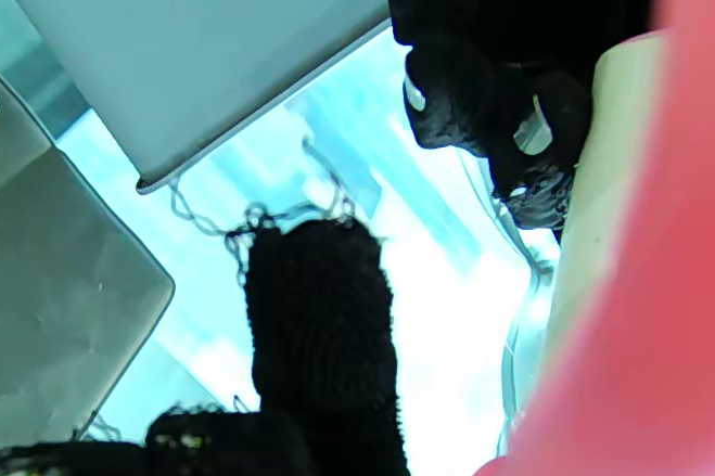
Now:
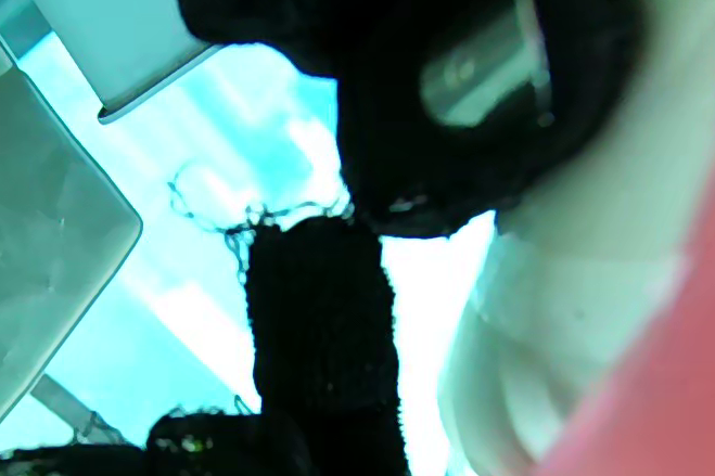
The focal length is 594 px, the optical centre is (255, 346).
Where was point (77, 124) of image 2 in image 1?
[112, 196]
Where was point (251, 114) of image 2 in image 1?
[271, 178]
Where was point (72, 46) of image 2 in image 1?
[110, 121]
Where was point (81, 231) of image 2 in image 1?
[118, 294]
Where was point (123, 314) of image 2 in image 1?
[160, 373]
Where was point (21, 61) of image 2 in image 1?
[58, 141]
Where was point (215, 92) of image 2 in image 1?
[240, 162]
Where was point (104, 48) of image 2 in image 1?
[143, 125]
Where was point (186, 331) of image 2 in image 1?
[220, 386]
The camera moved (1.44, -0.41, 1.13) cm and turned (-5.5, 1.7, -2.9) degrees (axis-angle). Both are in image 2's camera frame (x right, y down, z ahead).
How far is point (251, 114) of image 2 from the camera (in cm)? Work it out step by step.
Match in image 1: (271, 178)
Lens distortion: small
Corrected for the turn = (271, 178) rotated by (5.5, -1.7, 2.9) degrees = (264, 115)
Parallax in x = 264 - 251 = 13 px
Pixels from centre = 264 - 255 = 9 px
Depth = (focal length · move right - pixels from centre · move ahead) / parallax = (594 · 1.44 - 9 · 1.13) / 13 = (855.36 - 10.17) / 13 = 845.19 / 13 = 65.0 cm
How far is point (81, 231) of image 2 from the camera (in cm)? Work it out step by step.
Match in image 1: (118, 294)
Lens distortion: small
Corrected for the turn = (118, 294) rotated by (5.5, -1.7, 2.9) degrees = (102, 228)
Parallax in x = 102 - 81 = 21 px
Pixels from centre = 102 - 255 = -153 px
Depth = (focal length · move right - pixels from centre · move ahead) / parallax = (594 · 1.44 - (-153) · 1.13) / 21 = (855.36 - (-172.89)) / 21 = 1028.25 / 21 = 49.0 cm
